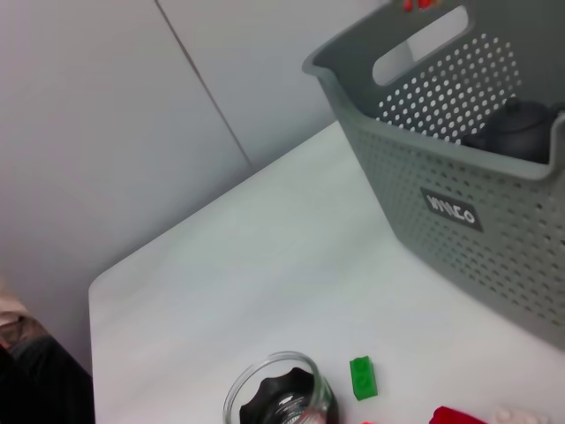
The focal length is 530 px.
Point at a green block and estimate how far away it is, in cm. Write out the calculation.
Location: (364, 382)
Opposite edges: (359, 357), (366, 397)
Size in the image = √((366 − 359)² + (397 − 357)²) = 41 px
Actual size ≈ 3.2 cm
Distance = focal length × actual size / size in the image = 530 × 3.2 / 41 = 41.4 cm
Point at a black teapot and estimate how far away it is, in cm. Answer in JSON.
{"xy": [516, 132], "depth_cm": 48.5}
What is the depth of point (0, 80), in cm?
68.1
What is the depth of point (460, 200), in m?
0.333
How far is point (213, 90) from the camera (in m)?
0.790
